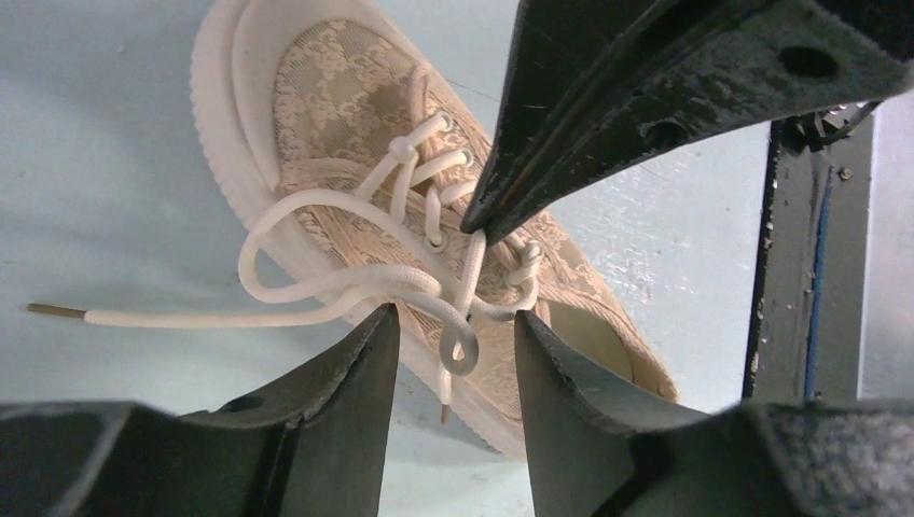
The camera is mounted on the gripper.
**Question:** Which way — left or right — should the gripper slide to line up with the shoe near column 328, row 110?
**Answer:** Left.

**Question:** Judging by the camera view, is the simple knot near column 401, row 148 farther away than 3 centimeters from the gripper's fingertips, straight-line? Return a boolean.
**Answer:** True

